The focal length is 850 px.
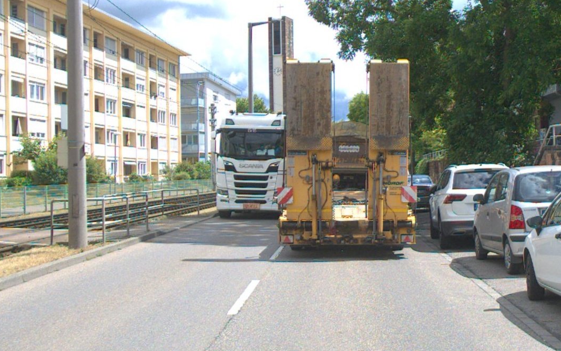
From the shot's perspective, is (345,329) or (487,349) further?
(345,329)

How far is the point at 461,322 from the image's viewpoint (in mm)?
8807

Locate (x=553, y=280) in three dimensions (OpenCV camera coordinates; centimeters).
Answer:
(304, 111, 929)

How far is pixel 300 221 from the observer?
15.4 metres

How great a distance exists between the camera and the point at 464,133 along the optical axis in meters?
25.9

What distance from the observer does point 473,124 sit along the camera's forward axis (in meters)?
25.6

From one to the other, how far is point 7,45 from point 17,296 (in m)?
52.9

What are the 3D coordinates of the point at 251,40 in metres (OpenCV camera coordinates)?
(-1.60, -7.28, 48.71)

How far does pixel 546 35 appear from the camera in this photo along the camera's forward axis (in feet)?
78.2

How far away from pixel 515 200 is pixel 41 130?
189 ft

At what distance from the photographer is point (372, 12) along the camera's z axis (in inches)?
1205

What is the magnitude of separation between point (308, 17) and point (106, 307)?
2384cm

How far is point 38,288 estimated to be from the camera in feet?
39.0

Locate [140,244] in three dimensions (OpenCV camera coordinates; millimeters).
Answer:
(-3068, 1438, 19227)

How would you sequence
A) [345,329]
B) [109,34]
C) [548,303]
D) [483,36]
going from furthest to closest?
[109,34] → [483,36] → [548,303] → [345,329]

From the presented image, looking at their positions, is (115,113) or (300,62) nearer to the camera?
(300,62)

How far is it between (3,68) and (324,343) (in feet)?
186

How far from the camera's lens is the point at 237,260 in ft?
51.4

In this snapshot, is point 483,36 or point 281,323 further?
point 483,36

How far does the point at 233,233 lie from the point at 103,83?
2222 inches

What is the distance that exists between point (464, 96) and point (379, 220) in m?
12.2

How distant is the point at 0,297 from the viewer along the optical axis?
11050 millimetres

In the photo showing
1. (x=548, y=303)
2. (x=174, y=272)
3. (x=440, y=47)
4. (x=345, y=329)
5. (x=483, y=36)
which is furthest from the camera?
(x=440, y=47)
